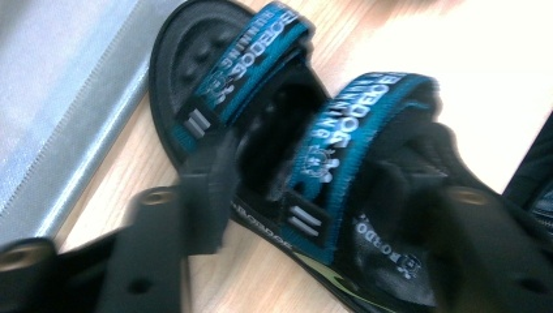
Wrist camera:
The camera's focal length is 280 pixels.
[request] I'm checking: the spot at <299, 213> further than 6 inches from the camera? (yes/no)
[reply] no
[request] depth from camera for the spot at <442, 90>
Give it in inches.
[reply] 6.6 inches.
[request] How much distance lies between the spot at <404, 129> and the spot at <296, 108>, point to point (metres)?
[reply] It comes to 0.049 metres.
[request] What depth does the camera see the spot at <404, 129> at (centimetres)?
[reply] It's about 9.4 centimetres away.
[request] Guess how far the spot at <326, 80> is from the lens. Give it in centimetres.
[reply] 16.1 centimetres or so.
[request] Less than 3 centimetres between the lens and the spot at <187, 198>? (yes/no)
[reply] no
